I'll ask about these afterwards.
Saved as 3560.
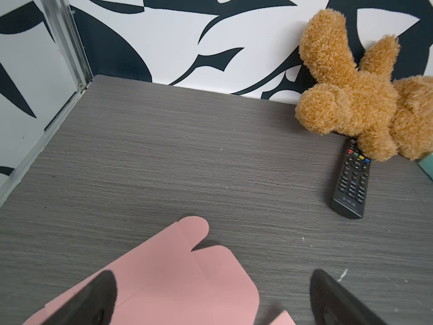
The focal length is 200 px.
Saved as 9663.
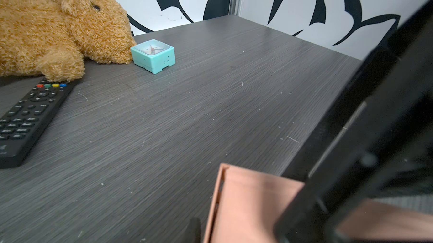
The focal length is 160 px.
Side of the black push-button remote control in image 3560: right.
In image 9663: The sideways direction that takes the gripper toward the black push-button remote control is left.
